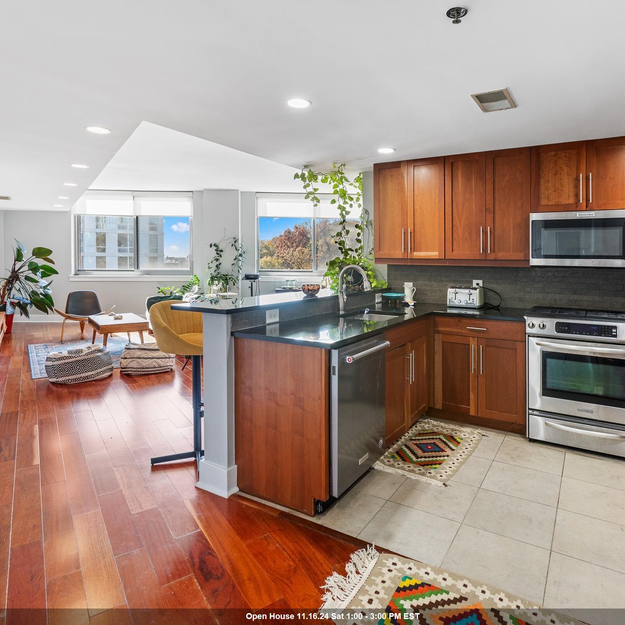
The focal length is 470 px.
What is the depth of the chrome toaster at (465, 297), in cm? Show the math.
Endpoints: (447, 295), (484, 297)
Real size ≈ 31.6 cm
Apparent size = sqrt((484 - 447)^2 + (297 - 295)^2) = 37 px
Depth = focal length * real size / apparent size = 470 * 31.6 / 37 = 401.4 cm
